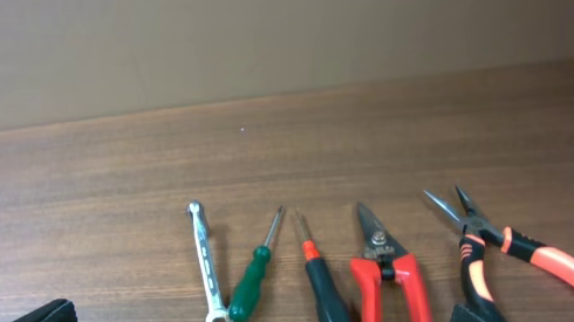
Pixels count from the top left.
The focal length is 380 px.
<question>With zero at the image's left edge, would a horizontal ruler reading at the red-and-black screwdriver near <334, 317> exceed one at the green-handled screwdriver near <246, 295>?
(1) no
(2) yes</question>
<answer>(2) yes</answer>
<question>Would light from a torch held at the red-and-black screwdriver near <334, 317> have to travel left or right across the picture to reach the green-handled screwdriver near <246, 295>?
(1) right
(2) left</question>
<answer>(2) left</answer>
